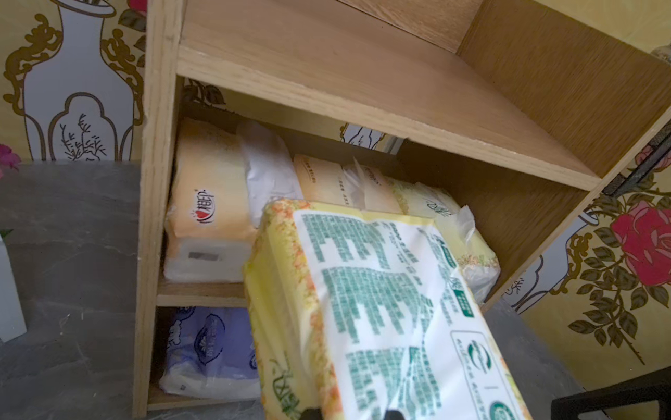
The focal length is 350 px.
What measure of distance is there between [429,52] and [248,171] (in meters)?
0.24

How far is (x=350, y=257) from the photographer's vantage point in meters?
0.12

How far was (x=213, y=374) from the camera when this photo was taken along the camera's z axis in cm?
30.9

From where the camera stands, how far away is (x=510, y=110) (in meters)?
0.32

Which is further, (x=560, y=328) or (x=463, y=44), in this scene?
(x=560, y=328)

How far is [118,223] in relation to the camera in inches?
18.66

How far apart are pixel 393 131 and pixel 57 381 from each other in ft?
1.19

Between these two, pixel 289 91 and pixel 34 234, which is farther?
pixel 34 234

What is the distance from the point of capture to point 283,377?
0.10m

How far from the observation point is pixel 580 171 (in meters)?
0.26

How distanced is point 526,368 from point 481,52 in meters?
0.47

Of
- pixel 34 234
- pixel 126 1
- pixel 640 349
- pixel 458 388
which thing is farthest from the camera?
pixel 640 349

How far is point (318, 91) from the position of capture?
6.67 inches

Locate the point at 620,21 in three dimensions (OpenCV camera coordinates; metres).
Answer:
(0.469, -0.289, 0.578)

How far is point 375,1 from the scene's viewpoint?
39.1cm

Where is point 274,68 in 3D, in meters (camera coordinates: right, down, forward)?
(-0.028, -0.061, 0.167)

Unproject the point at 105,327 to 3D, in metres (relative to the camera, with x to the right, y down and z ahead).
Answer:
(-0.241, 0.116, 0.368)

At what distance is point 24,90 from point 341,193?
454 mm

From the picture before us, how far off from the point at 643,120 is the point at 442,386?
0.26m

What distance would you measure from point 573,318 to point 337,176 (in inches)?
23.66

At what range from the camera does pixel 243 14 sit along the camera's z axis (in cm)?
20.8

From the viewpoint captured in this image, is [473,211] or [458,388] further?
[473,211]

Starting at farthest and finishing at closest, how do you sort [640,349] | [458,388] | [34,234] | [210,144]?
[640,349]
[34,234]
[210,144]
[458,388]
